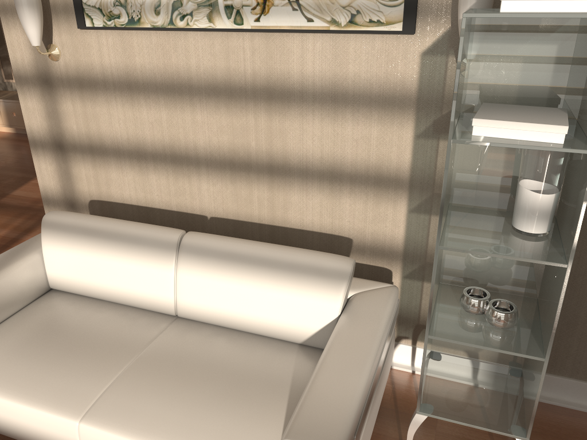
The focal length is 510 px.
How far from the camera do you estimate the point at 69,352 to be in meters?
1.95

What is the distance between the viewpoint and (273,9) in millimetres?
2003

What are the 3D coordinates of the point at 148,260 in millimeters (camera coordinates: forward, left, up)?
(2138, 611, -172)

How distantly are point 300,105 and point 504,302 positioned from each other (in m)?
1.11

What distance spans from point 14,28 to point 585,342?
9.78ft

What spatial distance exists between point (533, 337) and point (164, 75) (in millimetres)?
1828

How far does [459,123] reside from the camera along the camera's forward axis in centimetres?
152

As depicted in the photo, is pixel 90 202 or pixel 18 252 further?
pixel 90 202

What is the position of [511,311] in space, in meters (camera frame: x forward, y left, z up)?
(1.62, -0.69, -0.29)

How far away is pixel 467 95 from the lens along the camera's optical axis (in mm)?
1631

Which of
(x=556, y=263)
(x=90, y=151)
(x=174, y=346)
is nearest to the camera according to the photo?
(x=556, y=263)

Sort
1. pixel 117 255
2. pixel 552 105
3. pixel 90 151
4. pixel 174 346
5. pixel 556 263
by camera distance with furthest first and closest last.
1. pixel 90 151
2. pixel 117 255
3. pixel 174 346
4. pixel 552 105
5. pixel 556 263

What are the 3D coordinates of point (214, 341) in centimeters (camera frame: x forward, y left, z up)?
(200, 31, -48)

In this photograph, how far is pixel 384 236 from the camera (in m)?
2.23

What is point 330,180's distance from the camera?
7.28ft

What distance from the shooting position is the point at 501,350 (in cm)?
155

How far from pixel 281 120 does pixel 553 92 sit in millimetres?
1063

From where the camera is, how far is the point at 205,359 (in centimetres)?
190

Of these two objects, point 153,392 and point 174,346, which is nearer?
point 153,392

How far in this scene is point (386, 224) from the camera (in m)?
2.21

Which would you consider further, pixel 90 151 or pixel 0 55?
pixel 0 55

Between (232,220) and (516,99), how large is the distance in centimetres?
139

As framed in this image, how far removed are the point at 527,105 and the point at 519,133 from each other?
303 millimetres
